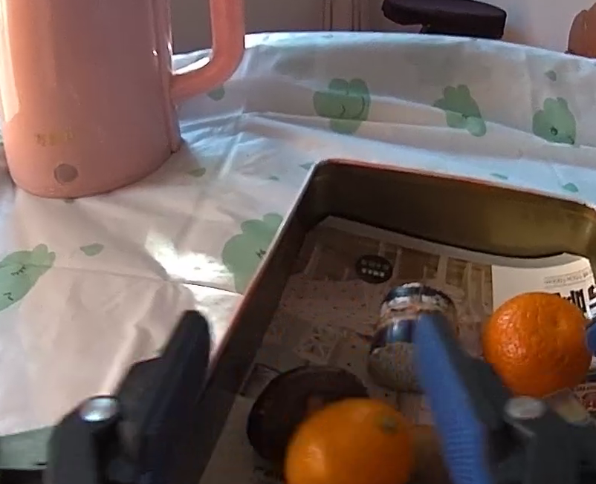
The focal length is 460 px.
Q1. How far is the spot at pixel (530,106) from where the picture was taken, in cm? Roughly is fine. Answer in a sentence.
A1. From the viewpoint of this photo, the spot at pixel (530,106) is 34 cm away.

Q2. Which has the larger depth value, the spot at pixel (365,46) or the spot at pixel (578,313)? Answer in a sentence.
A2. Between the spot at pixel (365,46) and the spot at pixel (578,313), the object deeper in the scene is the spot at pixel (365,46).

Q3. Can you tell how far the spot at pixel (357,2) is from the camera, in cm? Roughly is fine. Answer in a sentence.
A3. The camera's distance to the spot at pixel (357,2) comes out to 207 cm.

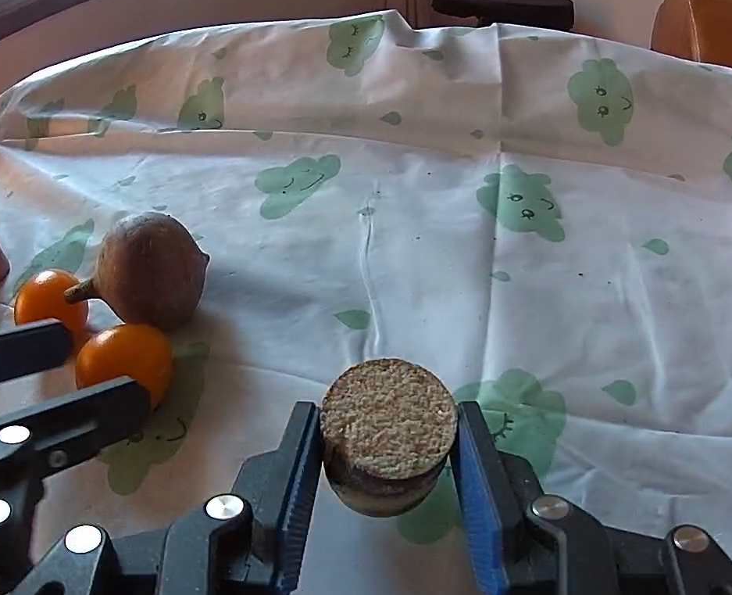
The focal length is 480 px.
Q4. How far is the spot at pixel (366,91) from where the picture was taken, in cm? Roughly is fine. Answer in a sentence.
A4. From the viewpoint of this photo, the spot at pixel (366,91) is 30 cm away.

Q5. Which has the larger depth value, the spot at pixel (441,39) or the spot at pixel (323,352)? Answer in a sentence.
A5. Between the spot at pixel (441,39) and the spot at pixel (323,352), the object deeper in the scene is the spot at pixel (441,39).

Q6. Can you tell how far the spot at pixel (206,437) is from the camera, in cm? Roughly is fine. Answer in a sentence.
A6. The camera's distance to the spot at pixel (206,437) comes out to 15 cm.

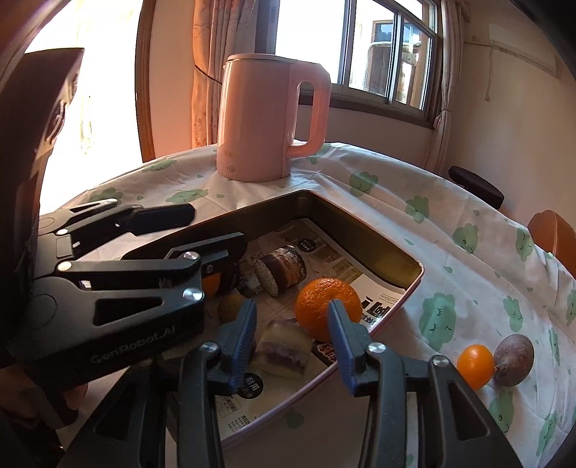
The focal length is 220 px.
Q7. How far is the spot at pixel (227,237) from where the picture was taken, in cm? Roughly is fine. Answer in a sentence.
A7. From the viewpoint of this photo, the spot at pixel (227,237) is 12 cm away.

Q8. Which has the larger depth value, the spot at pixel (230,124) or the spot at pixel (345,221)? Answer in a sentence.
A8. Between the spot at pixel (230,124) and the spot at pixel (345,221), the object deeper in the scene is the spot at pixel (230,124).

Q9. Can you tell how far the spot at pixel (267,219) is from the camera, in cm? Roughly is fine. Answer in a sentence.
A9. The camera's distance to the spot at pixel (267,219) comes out to 22 cm.

